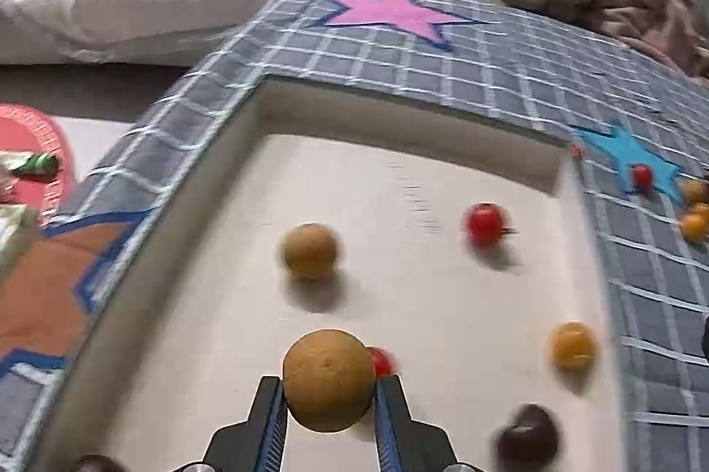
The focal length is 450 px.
- A robot computes the horizontal offset from the tan round fruit at [328, 379] to the dark fruit at [528, 436] in image pixels, with x increasing rightward. Is that offset positive or negative?
- positive
- In the camera's image, would moving the orange fruit at [573, 345] straight to the left head it toward the tan round fruit at [328, 379]?
- yes
- Would the tan round fruit at [328, 379] lead if the tan round fruit at [328, 379] and the red tomato at [485, 224] got reeled in toward the camera together?
- yes
- Once the picture is rotated 180 degrees, which would have the smaller top-origin y pixel value, the orange fruit at [573, 345] or the red tomato at [485, 224]?
- the orange fruit
